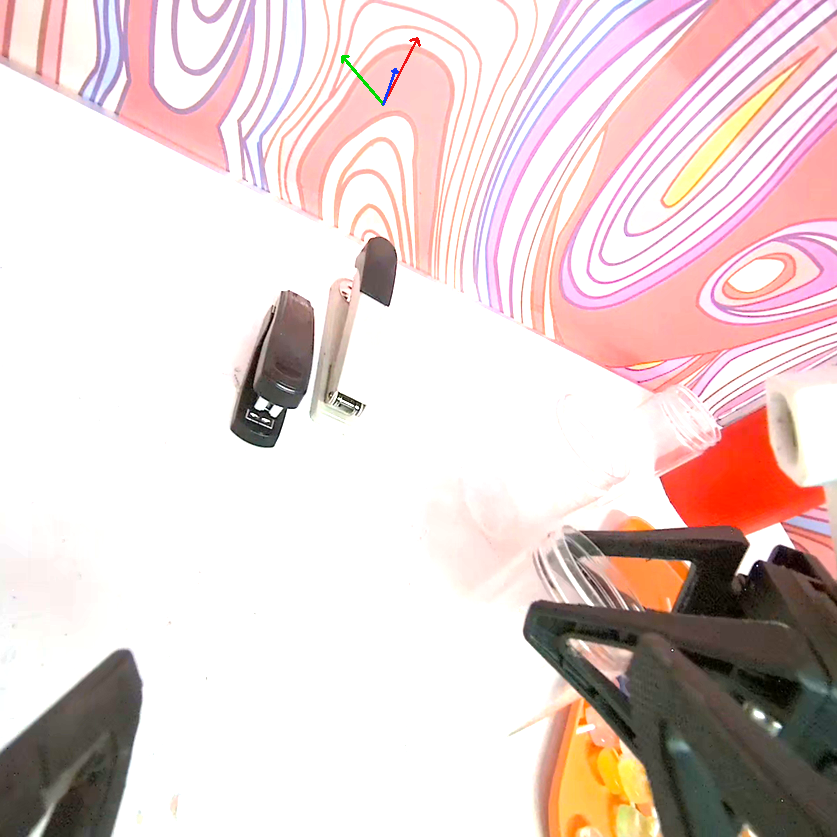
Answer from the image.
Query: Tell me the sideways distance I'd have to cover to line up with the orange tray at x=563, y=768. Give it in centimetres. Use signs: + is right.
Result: 11.3
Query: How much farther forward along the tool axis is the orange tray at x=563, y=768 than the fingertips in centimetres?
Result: 8.9
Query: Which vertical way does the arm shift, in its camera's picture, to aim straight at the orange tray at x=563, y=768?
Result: down
